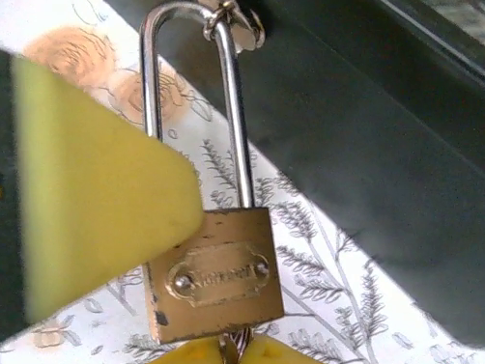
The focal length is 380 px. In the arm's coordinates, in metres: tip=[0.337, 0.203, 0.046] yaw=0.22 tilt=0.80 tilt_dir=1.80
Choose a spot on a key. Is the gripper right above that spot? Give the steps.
Key: pixel (233, 347)
Where the gripper would land: (230, 355)
Offset right in the image: about 0.001 m
Offset up in the image: about 0.002 m
Image right, in the arm's axes = (cos(yaw), sin(yaw)) = (cos(0.22), sin(0.22)) = (0.976, 0.218)
Image up, in the arm's axes = (-sin(yaw), cos(yaw)) = (-0.218, 0.976)
Move = offset right * image right + offset up * image up = 0.001 * (0.976, 0.218) + 0.002 * (-0.218, 0.976) = (0.001, 0.002) m
New position = tip + move = (0.337, 0.203) + (0.001, 0.002) = (0.338, 0.205) m
Distance to move = sqrt(0.001^2 + 0.002^2) = 0.002 m
Lined up (within 0.02 m)? 0.002 < 0.02, so yes
